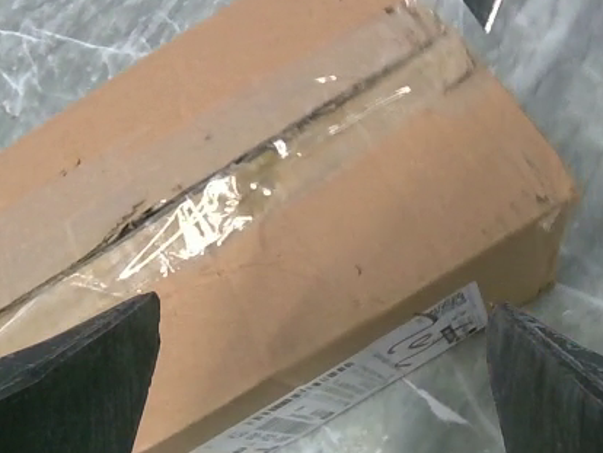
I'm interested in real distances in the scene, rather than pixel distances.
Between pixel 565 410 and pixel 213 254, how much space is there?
5.86 inches

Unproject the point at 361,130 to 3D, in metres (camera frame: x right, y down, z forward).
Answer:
(0.023, -0.036, 0.215)

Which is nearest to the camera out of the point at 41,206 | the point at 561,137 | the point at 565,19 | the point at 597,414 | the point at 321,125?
the point at 597,414

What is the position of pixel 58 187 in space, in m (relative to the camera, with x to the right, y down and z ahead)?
(-0.104, -0.017, 0.255)

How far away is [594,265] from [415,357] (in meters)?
0.10

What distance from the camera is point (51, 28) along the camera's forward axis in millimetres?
467

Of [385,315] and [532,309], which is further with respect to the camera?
[532,309]

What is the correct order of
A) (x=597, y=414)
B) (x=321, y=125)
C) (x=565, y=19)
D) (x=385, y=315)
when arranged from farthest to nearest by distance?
(x=565, y=19), (x=321, y=125), (x=385, y=315), (x=597, y=414)

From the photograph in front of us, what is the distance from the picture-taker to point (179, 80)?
0.834ft

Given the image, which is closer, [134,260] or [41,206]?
[134,260]

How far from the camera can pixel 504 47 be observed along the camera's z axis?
0.33 m

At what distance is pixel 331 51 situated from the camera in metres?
0.23

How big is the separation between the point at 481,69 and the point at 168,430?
17.1 cm

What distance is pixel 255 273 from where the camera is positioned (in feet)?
0.68

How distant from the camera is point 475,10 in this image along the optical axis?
0.746 ft

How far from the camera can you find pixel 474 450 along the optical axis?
255 mm

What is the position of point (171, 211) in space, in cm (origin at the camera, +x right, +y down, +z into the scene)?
(-5.1, -0.6, 22.9)

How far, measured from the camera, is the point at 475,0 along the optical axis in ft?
0.74

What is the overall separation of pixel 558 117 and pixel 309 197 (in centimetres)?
16.9

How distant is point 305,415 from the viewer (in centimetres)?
25.3

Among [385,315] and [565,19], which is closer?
[385,315]

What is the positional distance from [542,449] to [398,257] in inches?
3.86

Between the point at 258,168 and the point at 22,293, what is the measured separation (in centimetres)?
11.0
